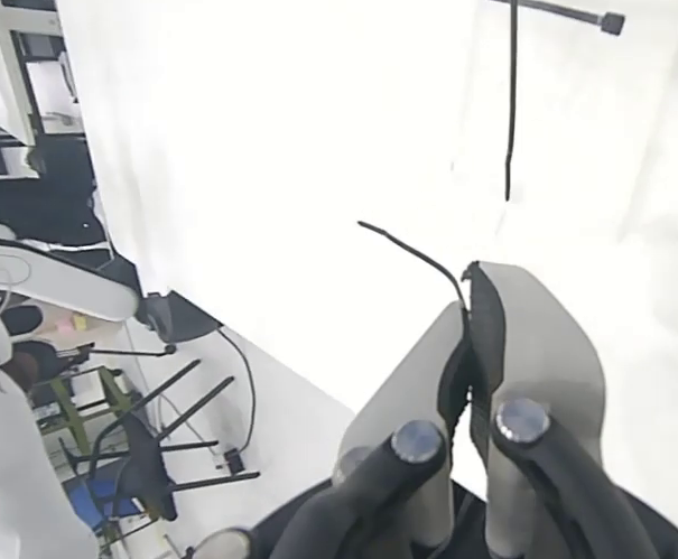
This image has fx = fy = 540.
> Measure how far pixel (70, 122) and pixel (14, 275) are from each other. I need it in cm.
The real-world distance between pixel (70, 122) and pixel (14, 275) is approximately 174.8 centimeters.
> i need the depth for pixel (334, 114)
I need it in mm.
The camera sees pixel (334, 114) at a depth of 301 millimeters.
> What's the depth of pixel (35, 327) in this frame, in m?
Looking through the camera, pixel (35, 327) is about 2.723 meters away.
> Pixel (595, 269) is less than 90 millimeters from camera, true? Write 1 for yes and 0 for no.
0
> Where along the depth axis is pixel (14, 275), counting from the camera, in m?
From the lens, pixel (14, 275) is about 1.845 meters away.
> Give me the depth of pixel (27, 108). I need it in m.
The distance from the camera to pixel (27, 108) is 1.516 meters.
